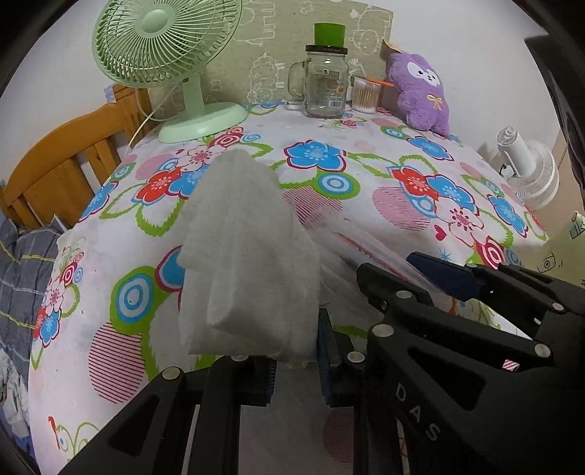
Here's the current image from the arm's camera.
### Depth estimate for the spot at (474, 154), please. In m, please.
0.322

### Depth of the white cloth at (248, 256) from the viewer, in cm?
5.9

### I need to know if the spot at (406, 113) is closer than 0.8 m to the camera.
yes

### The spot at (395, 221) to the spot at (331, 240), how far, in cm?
7.0

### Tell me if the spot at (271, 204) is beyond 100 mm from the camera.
no

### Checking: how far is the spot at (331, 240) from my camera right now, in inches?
6.0

